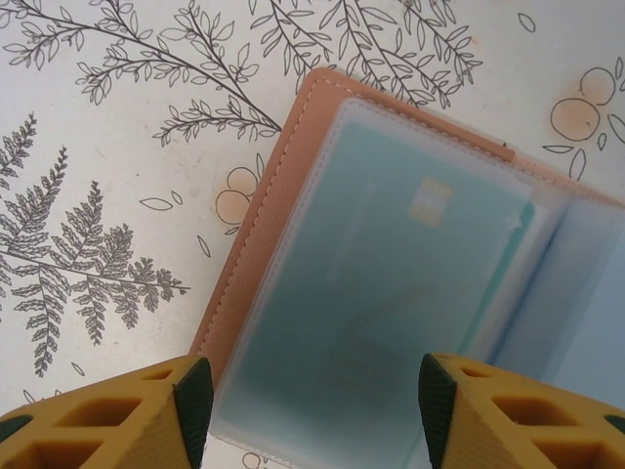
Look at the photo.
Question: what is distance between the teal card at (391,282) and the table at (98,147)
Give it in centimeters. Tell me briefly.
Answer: About 9.0cm.

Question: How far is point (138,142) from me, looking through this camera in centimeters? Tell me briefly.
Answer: Around 10.8cm.

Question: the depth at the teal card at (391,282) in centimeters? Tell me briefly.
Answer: Depth: 10.1cm.

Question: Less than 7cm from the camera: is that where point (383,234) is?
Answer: no

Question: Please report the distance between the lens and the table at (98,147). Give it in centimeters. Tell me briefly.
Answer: 10.9cm.

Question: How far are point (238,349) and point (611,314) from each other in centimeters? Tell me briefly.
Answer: It's about 10.1cm.

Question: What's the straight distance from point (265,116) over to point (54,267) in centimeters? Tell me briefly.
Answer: They're about 7.6cm apart.

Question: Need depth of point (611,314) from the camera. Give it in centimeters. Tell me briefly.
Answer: That's 10.0cm.

